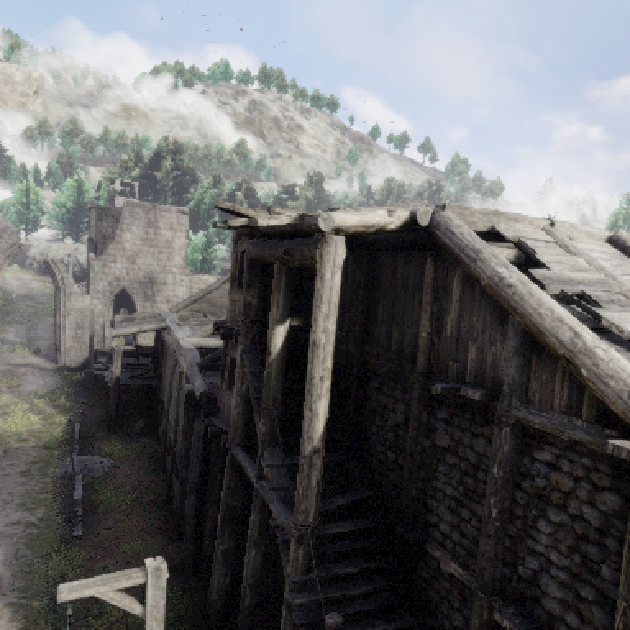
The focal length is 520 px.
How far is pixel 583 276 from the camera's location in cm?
873

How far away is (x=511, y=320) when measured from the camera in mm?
7604

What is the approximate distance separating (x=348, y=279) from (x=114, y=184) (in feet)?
235

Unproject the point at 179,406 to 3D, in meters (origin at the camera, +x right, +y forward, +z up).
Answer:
(-4.95, 20.06, -3.47)

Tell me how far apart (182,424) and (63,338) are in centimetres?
2139

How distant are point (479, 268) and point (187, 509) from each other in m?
12.0

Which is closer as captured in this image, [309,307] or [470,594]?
[470,594]

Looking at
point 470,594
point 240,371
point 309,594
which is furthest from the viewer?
point 240,371

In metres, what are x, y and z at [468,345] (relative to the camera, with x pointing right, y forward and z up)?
(2.62, 8.66, -0.53)

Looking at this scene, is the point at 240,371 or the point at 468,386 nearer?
the point at 468,386

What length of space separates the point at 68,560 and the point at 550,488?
15359mm

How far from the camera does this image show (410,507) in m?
9.65

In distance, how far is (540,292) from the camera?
7383 mm

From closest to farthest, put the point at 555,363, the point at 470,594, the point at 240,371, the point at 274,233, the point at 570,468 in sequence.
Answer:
1. the point at 570,468
2. the point at 555,363
3. the point at 470,594
4. the point at 274,233
5. the point at 240,371

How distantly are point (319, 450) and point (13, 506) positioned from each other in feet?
49.6

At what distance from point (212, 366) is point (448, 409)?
10.9m

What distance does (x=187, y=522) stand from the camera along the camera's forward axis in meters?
16.0

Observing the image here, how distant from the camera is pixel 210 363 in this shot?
1824 centimetres

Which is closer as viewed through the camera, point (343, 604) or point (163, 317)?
point (343, 604)

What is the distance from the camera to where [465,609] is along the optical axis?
8.01 meters

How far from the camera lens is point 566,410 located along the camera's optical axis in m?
6.67

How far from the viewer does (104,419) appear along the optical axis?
28.1 metres

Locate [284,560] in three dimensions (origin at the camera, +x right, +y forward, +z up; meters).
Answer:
(-0.54, 9.64, -4.62)
